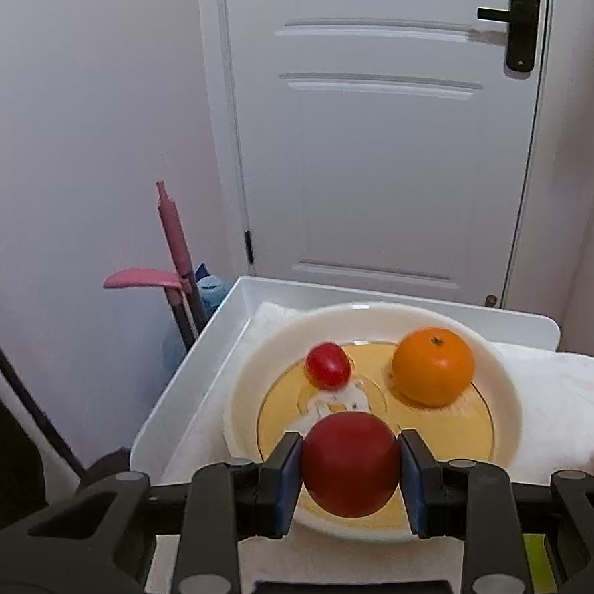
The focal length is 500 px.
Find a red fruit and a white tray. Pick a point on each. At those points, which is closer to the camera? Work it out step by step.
Red fruit: pixel (349, 452), depth ≈ 13.5 cm
White tray: pixel (160, 436), depth ≈ 30.1 cm
Comparison: 13.5 < 30.1
Answer: red fruit
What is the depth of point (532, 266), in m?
1.31
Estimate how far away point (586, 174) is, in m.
1.10
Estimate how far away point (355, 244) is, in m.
1.39
